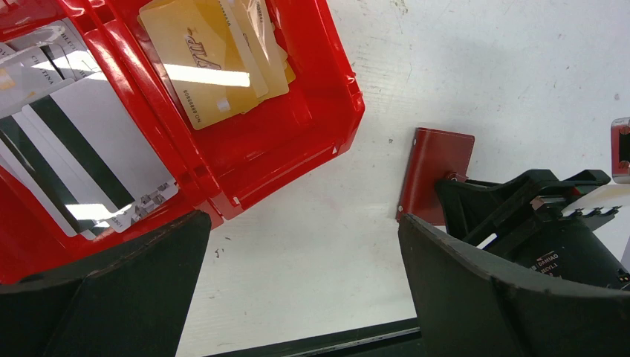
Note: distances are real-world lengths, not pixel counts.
> distance the spot at pixel column 434, row 314 and the spot at pixel column 122, row 288
Round it.
Looks like 0.09 m.
> What's the 3D distance the spot at pixel column 42, row 337 to the spot at pixel column 122, row 166? Round it.
That's roughly 0.19 m.
> Estimate the camera's range to the spot at pixel column 68, row 181. Round it.
It's roughly 0.22 m from the lens.
